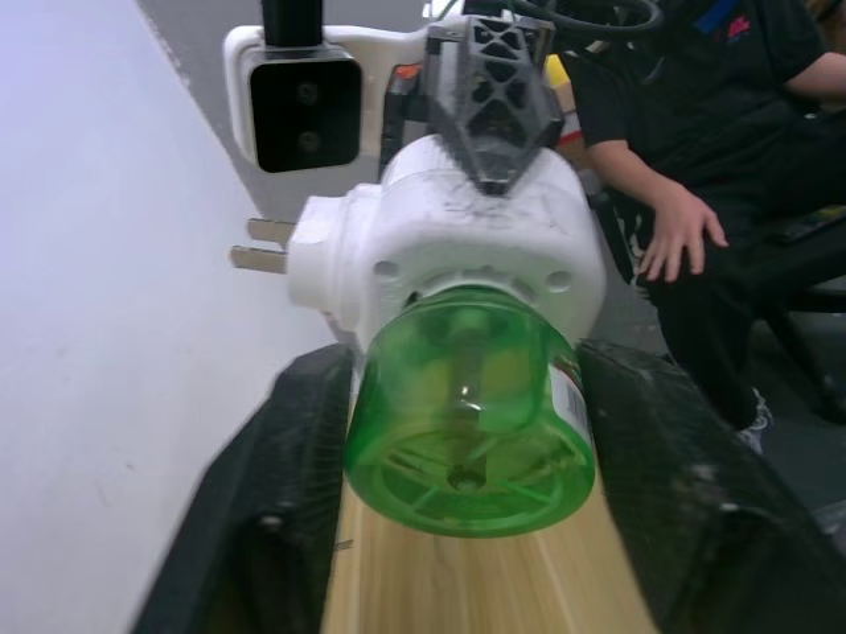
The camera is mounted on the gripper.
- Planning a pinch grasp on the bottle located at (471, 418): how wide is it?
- 0.036 metres
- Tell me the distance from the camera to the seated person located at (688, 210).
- 0.854 metres
